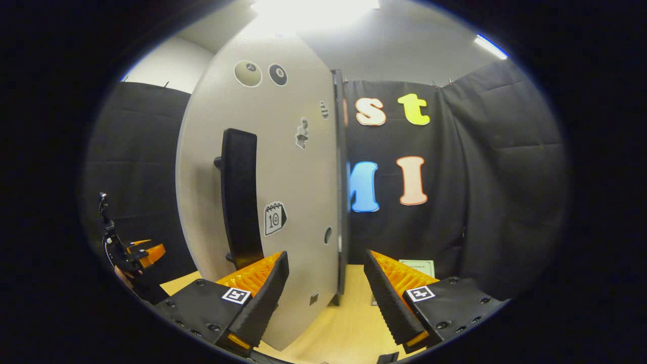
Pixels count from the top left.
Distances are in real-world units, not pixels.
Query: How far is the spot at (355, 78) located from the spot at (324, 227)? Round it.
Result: Close to 1.12 m.
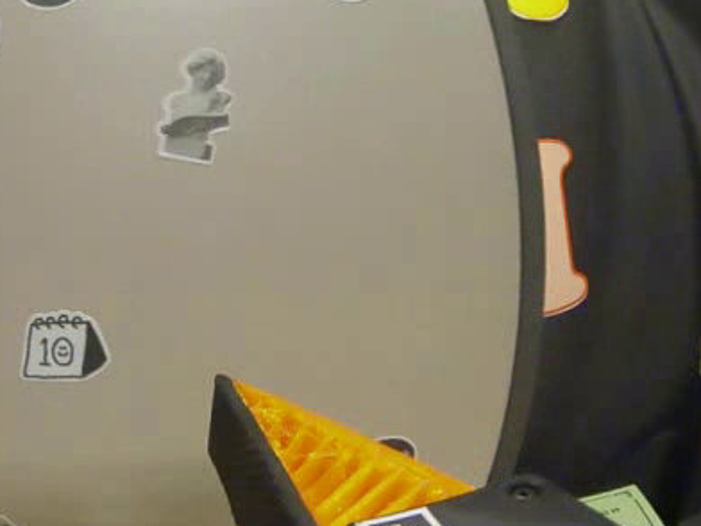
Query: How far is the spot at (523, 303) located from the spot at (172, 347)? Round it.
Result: Close to 0.19 m.
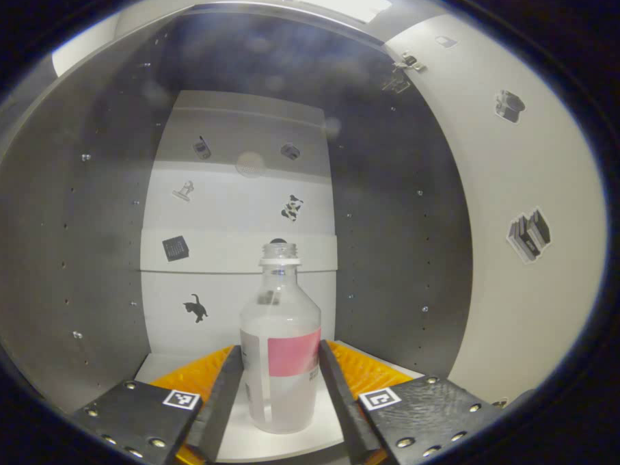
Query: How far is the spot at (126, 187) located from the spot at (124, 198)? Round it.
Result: Close to 0.02 m.
